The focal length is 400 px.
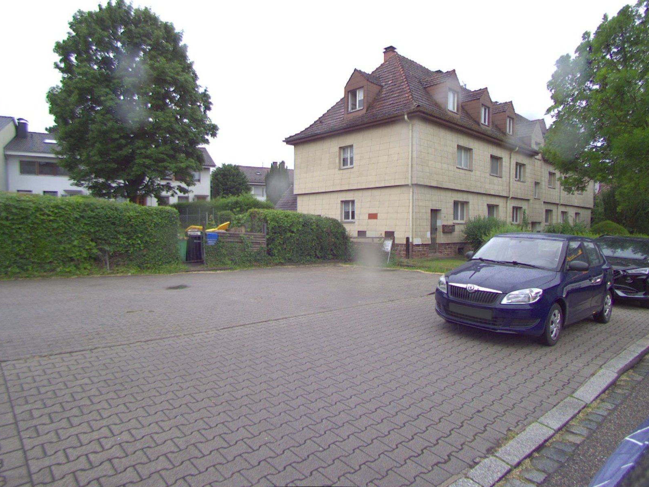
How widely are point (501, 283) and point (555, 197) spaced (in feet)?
93.4

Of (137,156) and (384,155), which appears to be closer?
(384,155)

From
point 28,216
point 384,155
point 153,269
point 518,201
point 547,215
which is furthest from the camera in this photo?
point 547,215

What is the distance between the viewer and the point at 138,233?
12032 mm

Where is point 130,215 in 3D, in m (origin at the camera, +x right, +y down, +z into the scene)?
(-5.83, -0.81, 11.93)

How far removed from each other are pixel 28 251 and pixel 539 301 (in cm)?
1150

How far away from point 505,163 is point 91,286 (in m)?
21.9

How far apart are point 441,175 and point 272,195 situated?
21.0 metres

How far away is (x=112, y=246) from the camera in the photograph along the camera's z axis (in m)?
11.6

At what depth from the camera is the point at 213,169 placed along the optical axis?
52.2 m

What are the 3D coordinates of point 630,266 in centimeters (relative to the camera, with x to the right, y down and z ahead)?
(643, 47, 862)

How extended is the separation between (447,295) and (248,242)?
1000 cm

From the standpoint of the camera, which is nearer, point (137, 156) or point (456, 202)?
point (456, 202)

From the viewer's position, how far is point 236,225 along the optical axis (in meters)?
16.2

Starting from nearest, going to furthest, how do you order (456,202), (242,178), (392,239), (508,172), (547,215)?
(392,239)
(456,202)
(508,172)
(547,215)
(242,178)

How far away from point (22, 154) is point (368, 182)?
3390 cm

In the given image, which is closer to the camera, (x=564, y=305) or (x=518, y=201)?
(x=564, y=305)

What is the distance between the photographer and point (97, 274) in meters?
11.0

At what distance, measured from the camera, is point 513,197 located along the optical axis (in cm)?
2469

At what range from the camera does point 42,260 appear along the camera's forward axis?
10396 mm

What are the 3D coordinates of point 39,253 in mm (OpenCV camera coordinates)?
(-7452, 259, 10334)

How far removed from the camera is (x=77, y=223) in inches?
433

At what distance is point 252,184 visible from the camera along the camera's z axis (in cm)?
5636
